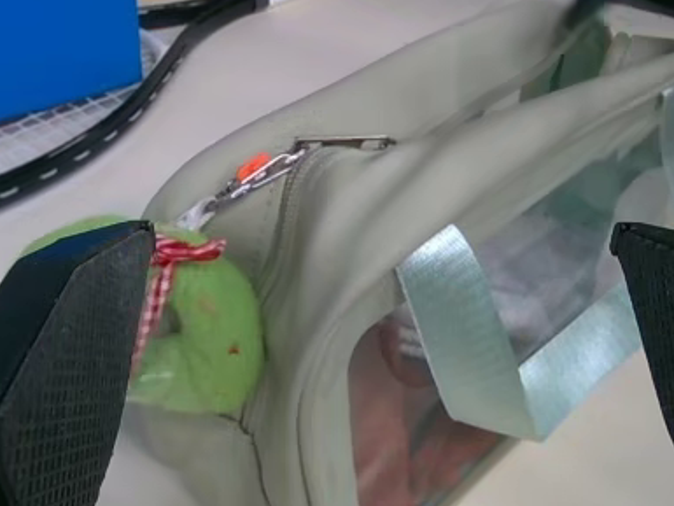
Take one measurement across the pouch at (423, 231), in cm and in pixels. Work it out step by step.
Real span ≈ 13.5 cm
Edges: (305, 100), (577, 401)
Span in pixels = √((577 − 305)² + (401 − 100)²) = 406 px
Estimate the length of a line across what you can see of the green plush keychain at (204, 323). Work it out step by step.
Real span ≈ 4.8 cm
Edges: (190, 411), (218, 242)
Span in pixels = √((218 − 190)² + (411 − 242)²) = 171 px
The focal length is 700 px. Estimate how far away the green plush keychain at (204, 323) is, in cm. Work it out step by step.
Distance from the camera = focal length × real span / span in pixels = 700 × 4.8 / 171 = 19.6 cm
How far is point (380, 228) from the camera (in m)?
0.17
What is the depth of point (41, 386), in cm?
6.5
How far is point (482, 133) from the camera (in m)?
0.19
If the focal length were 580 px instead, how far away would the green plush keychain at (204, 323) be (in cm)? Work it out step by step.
Distance from the camera = focal length × real span / span in pixels = 580 × 4.8 / 171 = 16.3 cm
